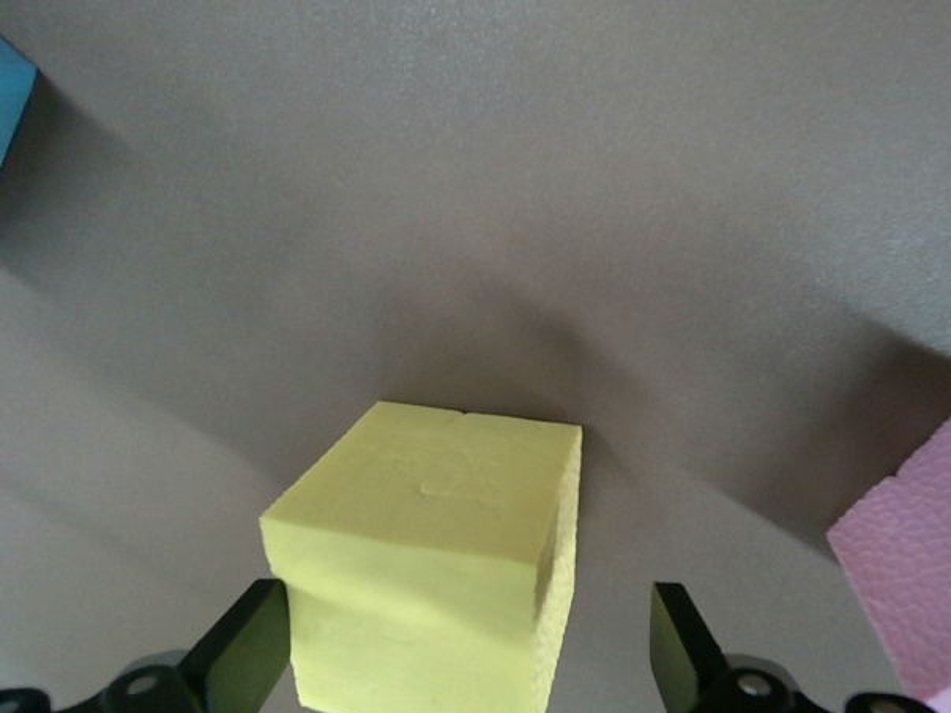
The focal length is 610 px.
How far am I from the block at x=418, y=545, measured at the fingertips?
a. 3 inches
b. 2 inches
b. 2 inches

